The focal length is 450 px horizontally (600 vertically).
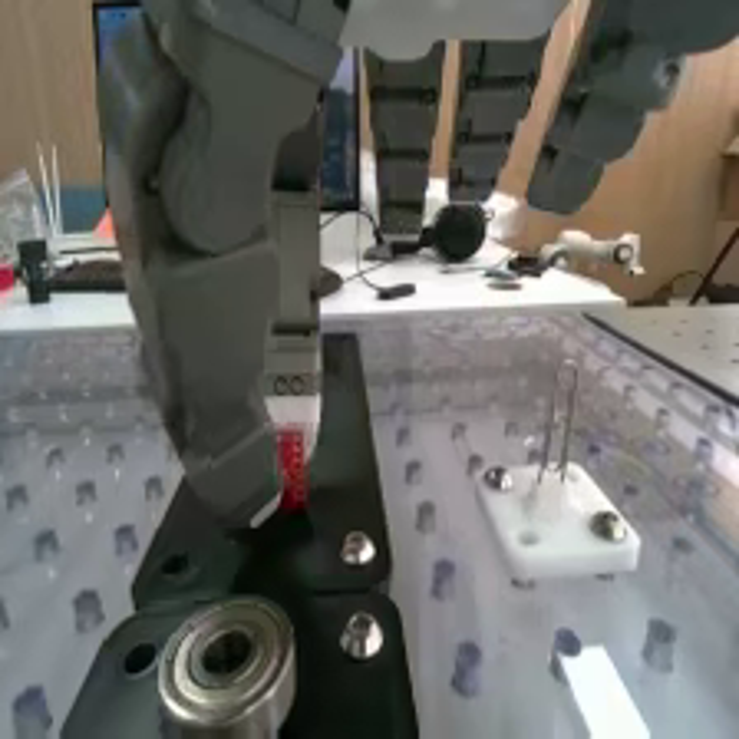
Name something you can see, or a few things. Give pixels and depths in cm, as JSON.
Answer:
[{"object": "round metal bearing", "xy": [229, 661], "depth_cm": 8.4}, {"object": "black fixture", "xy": [338, 430], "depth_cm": 18.4}]

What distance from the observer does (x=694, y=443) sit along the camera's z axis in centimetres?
18.9

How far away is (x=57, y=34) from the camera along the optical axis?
235.8 cm

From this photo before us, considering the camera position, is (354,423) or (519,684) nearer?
(519,684)

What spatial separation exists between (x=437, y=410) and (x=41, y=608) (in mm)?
159

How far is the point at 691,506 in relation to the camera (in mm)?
154

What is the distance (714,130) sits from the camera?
102.75 inches

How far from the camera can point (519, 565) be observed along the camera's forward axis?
5.01 inches

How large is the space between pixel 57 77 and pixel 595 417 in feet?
10.069

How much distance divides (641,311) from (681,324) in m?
0.034

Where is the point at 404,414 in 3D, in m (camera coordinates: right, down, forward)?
(0.014, 0.017, 0.218)

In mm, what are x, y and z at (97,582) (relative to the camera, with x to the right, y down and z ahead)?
(-80, 47, 129)

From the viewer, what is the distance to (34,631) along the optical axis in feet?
0.379

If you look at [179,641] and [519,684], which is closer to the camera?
[179,641]

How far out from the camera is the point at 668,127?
2.580 metres

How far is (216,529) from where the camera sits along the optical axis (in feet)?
0.437

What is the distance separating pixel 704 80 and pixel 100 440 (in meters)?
3.317
